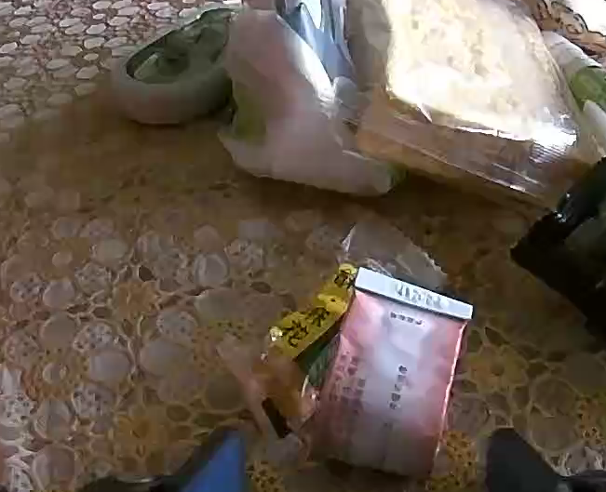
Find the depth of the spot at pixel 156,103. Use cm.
About 26.7 centimetres
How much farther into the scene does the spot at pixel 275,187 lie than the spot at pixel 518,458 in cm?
About 12.8 centimetres
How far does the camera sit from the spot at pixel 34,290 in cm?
About 21.5 centimetres
